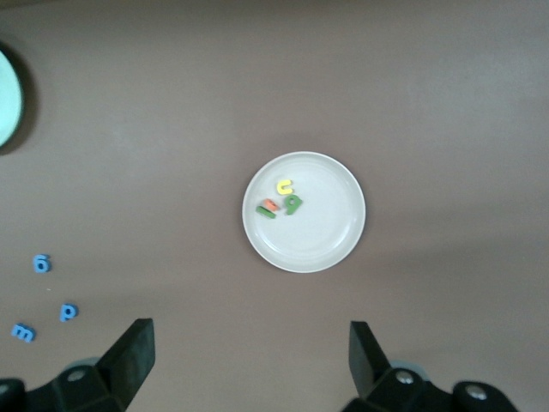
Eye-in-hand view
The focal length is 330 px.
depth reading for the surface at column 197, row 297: 59.2 cm.
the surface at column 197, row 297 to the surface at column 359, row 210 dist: 32.1 cm.
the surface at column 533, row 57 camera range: 51.4 cm.
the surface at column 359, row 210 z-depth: 53.7 cm.
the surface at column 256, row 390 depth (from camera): 61.4 cm.
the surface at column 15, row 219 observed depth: 58.7 cm.
